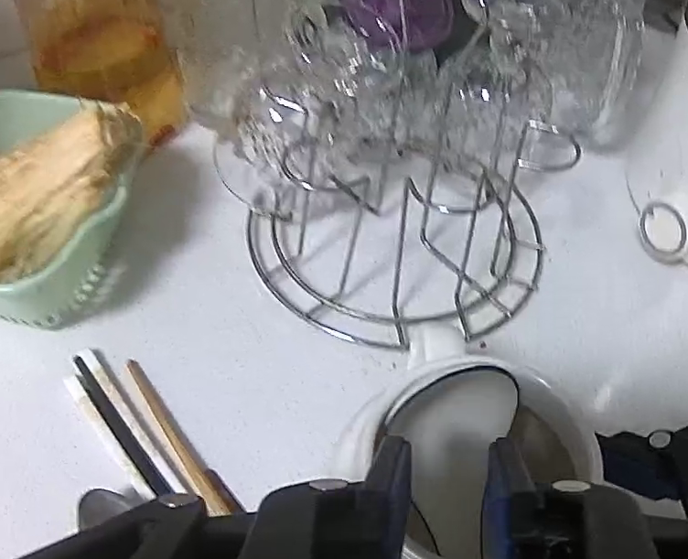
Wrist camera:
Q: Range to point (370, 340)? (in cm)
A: About 34 centimeters.
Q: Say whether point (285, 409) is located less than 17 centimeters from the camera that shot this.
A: No
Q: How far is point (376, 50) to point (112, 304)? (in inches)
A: Approximately 7 inches.
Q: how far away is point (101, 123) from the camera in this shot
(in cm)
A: That's 30 centimeters.
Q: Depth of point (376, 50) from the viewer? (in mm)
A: The depth is 308 millimeters.
